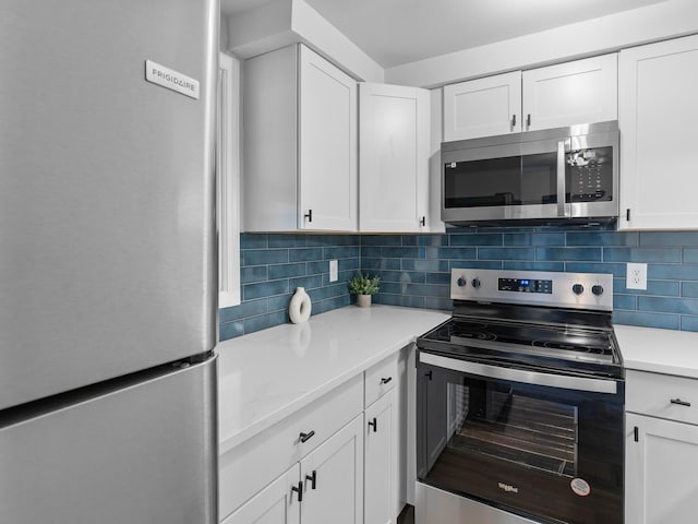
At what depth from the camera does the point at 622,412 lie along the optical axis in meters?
1.49

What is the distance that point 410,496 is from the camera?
190 centimetres

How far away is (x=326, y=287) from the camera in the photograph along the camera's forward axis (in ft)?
8.11

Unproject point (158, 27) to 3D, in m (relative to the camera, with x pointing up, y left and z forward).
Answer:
(0.29, 0.24, 0.51)

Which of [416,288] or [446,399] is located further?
[416,288]

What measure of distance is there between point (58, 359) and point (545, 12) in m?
2.18

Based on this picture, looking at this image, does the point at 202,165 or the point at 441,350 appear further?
the point at 441,350

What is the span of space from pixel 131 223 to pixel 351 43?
6.30 feet

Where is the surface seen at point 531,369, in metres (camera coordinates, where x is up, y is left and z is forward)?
(-0.43, -0.74, 1.62)

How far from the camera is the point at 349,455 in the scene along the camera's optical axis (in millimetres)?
1475

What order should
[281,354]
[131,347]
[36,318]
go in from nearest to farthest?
[36,318], [131,347], [281,354]

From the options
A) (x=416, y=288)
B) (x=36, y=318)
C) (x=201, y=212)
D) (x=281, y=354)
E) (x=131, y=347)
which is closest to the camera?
(x=36, y=318)

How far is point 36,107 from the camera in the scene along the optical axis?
392 millimetres

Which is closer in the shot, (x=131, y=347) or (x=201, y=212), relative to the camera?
(x=131, y=347)

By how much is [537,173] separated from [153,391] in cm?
191

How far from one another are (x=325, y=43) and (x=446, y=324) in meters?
1.52

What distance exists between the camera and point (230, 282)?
1809 millimetres

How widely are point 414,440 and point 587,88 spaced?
1838mm

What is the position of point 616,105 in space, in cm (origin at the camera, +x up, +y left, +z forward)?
(71, -122, 183)

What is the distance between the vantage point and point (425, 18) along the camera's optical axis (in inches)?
72.3

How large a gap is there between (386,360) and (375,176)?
994 mm

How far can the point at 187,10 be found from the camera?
54cm

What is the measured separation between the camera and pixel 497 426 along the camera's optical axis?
1686 millimetres
